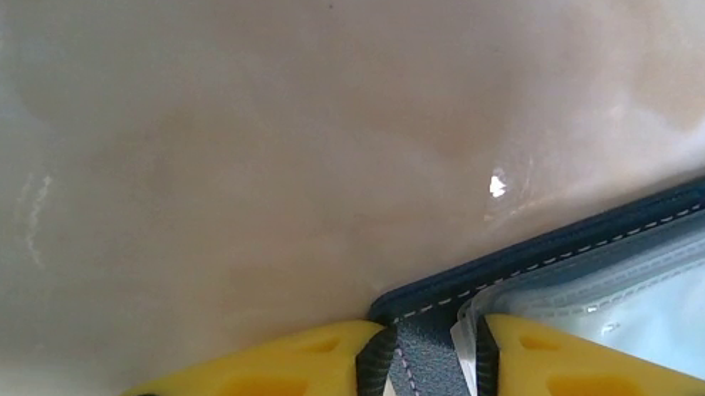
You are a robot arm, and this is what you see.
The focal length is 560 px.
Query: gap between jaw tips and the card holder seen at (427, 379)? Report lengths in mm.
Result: 8 mm
